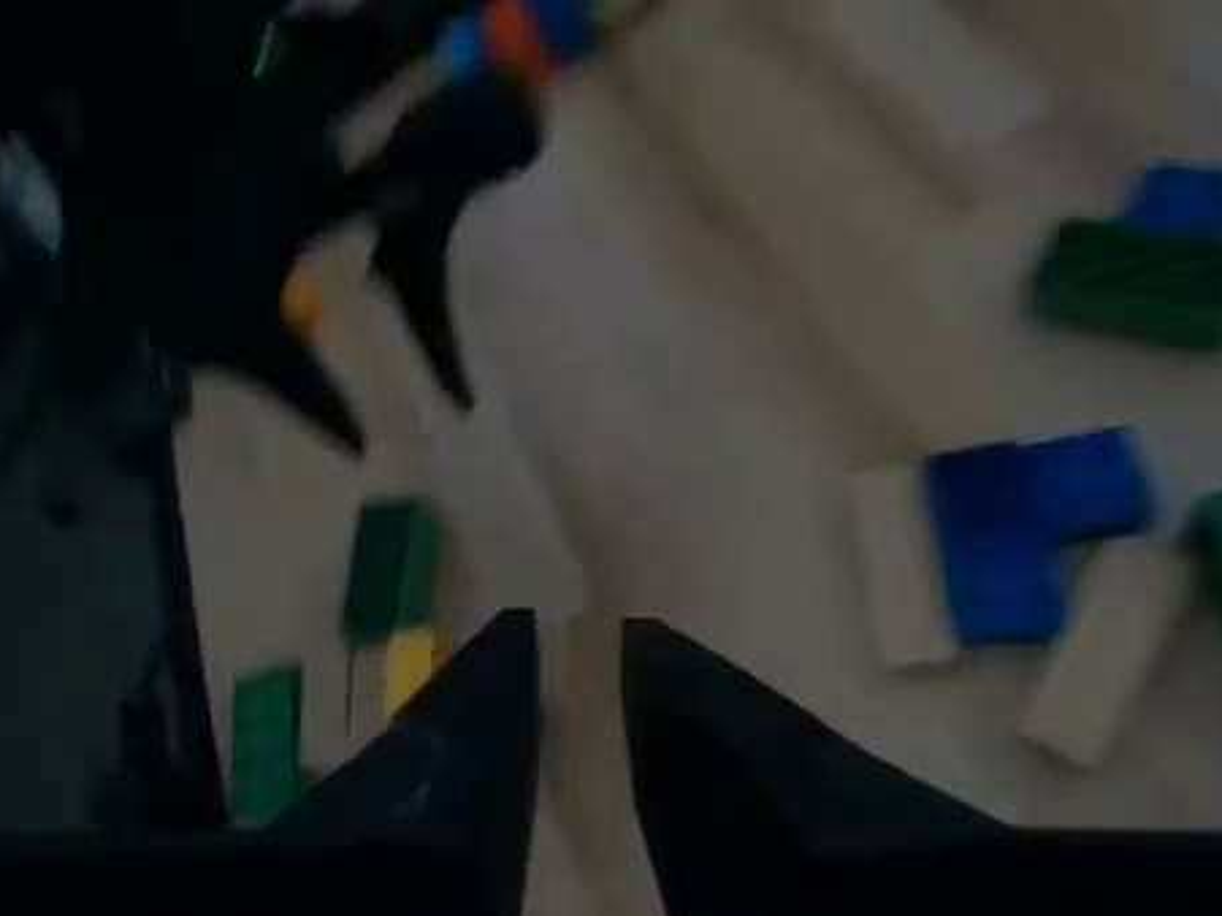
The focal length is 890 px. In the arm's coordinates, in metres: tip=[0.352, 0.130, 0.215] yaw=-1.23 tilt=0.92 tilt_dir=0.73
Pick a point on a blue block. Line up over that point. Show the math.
Blue block: at (1190, 199)
Spot straight below the gripper: (847, 825)
Gap right in the image ≈ 0.152 m
Gap up in the image ≈ 0.200 m
Image right, in the arm's axes = (cos(yaw), sin(yaw)) = (cos(-1.23), sin(-1.23)) = (0.334, -0.942)
Image up, in the arm's axes = (-sin(yaw), cos(yaw)) = (0.942, 0.334)
Move = gap right × image right + gap up × image up = 0.152 × (0.334, -0.942) + 0.200 × (0.942, 0.334) = (0.239, -0.076) m
New position = tip + move = (0.352, 0.130) + (0.239, -0.076) = (0.591, 0.054) m
Length of the move = √(0.239² + (-0.076)²) = 0.251 m
Lined up to begin with (within 0.02 m)? 0.251 ≥ 0.02, so no
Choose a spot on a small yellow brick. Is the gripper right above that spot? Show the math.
Small yellow brick: at (415, 646)
Spot straight below the gripper: (847, 825)
Gap right in the image ≈ -0.150 m
Gap up in the image ≈ 0.072 m
Image right, in the arm's axes = (cos(yaw), sin(yaw)) = (cos(-1.23), sin(-1.23)) = (0.334, -0.942)
Image up, in the arm's axes = (-sin(yaw), cos(yaw)) = (0.942, 0.334)
Move = gap right × image right + gap up × image up = -0.150 × (0.334, -0.942) + 0.072 × (0.942, 0.334) = (0.018, 0.165) m
New position = tip + move = (0.352, 0.130) + (0.018, 0.165) = (0.370, 0.295) m
Length of the move = √(0.018² + 0.165²) = 0.166 m
Lined up (within 0.02 m)? 0.166 ≥ 0.02, so no
